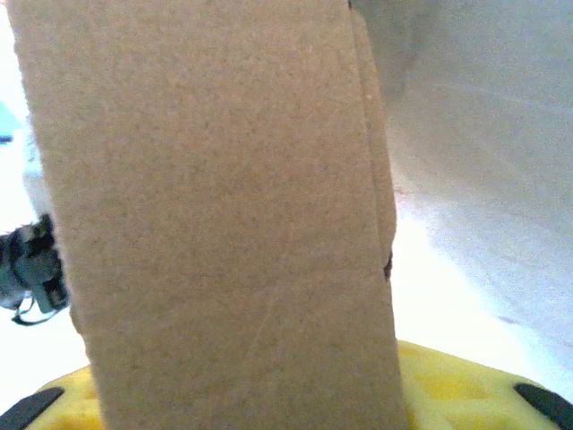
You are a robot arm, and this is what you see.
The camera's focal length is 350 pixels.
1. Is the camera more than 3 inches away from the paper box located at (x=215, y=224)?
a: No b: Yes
a
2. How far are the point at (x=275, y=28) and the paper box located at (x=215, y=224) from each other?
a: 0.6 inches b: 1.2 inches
b
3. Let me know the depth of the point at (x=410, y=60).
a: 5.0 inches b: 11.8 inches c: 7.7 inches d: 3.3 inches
d
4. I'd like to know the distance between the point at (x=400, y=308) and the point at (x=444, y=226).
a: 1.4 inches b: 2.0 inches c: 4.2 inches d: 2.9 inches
c
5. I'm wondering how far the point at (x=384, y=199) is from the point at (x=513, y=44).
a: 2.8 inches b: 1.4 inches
b
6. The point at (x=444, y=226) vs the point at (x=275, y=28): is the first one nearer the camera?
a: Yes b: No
b
